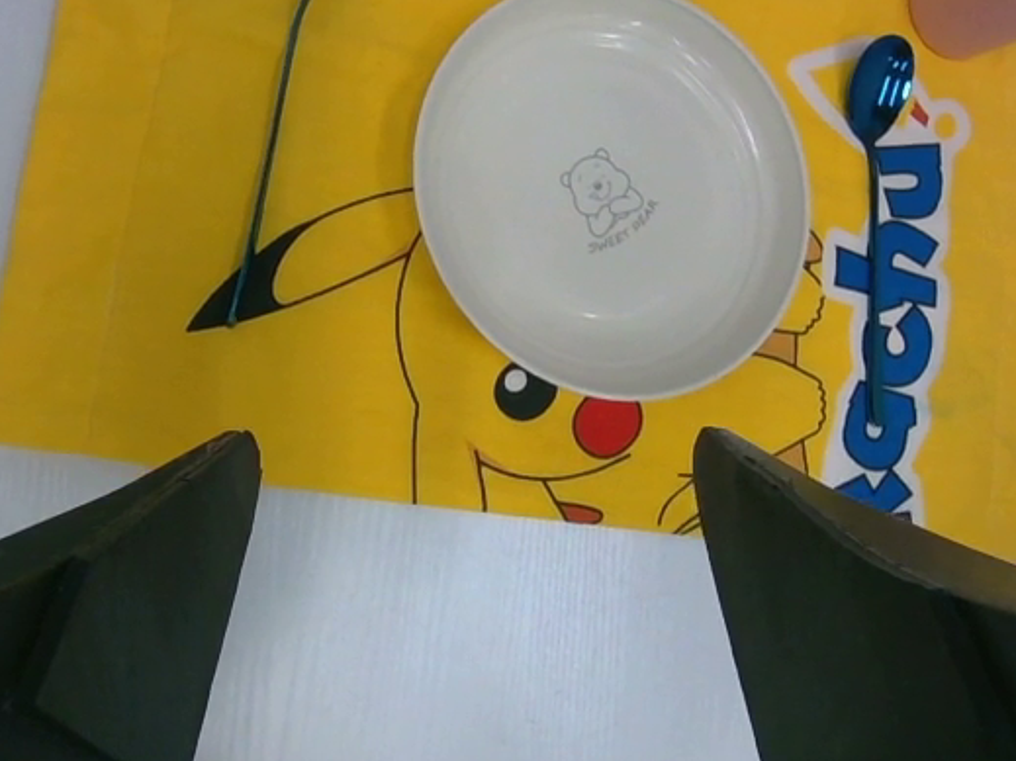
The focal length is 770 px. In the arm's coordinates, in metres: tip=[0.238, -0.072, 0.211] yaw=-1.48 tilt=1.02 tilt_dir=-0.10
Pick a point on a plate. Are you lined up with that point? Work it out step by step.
Plate: at (611, 192)
Spot straight below the gripper: (352, 443)
Offset right in the image ≈ 0.123 m
Offset up in the image ≈ 0.121 m
Image right, in the arm's axes = (cos(yaw), sin(yaw)) = (cos(-1.48), sin(-1.48)) = (0.091, -0.996)
Image up, in the arm's axes = (-sin(yaw), cos(yaw)) = (0.996, 0.091)
Move = offset right * image right + offset up * image up = 0.123 * (0.091, -0.996) + 0.121 * (0.996, 0.091) = (0.132, -0.111) m
New position = tip + move = (0.238, -0.072) + (0.132, -0.111) = (0.370, -0.183) m
Distance to move = sqrt(0.132^2 + (-0.111)^2) = 0.172 m
Lined up (within 0.02 m)? 0.172 >= 0.02, so no
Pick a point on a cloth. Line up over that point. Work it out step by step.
Cloth: at (365, 386)
Spot straight below the gripper: (352, 443)
Offset right in the image ≈ 0.005 m
Offset up in the image ≈ 0.026 m
Image right, in the arm's axes = (cos(yaw), sin(yaw)) = (cos(-1.48), sin(-1.48)) = (0.091, -0.996)
Image up, in the arm's axes = (-sin(yaw), cos(yaw)) = (0.996, 0.091)
Move = offset right * image right + offset up * image up = 0.005 * (0.091, -0.996) + 0.026 * (0.996, 0.091) = (0.026, -0.003) m
New position = tip + move = (0.238, -0.072) + (0.026, -0.003) = (0.264, -0.075) m
Distance to move = sqrt(0.026^2 + (-0.003)^2) = 0.026 m
Lined up to begin with (within 0.02 m)? 0.026 >= 0.02, so no
